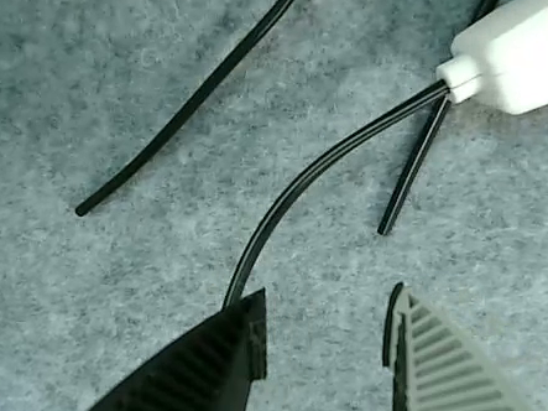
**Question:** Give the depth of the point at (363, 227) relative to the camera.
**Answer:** The camera is 0.169 meters from the point at (363, 227).

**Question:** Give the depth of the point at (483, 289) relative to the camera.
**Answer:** The camera is 0.172 meters from the point at (483, 289).

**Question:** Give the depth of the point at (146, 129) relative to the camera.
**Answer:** The camera is 0.162 meters from the point at (146, 129).

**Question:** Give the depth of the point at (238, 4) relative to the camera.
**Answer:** The camera is 0.149 meters from the point at (238, 4).

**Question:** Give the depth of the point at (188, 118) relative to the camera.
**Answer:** The camera is 0.154 meters from the point at (188, 118).

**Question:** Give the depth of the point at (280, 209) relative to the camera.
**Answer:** The camera is 0.143 meters from the point at (280, 209).

